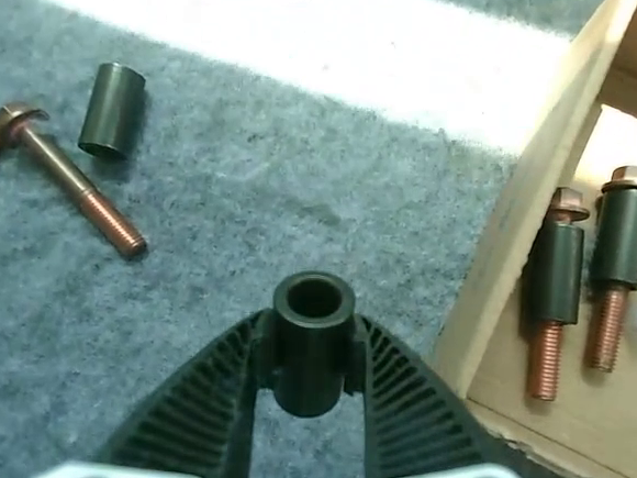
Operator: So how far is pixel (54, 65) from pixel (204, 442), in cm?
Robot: 19.1 centimeters.
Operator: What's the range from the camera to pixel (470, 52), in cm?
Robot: 20.7 centimeters.
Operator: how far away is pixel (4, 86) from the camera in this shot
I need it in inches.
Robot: 8.4 inches.
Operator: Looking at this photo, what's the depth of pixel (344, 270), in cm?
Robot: 19.1 centimeters.
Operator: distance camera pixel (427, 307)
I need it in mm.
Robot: 187 millimeters.
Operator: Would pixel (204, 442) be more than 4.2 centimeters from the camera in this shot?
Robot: Yep.
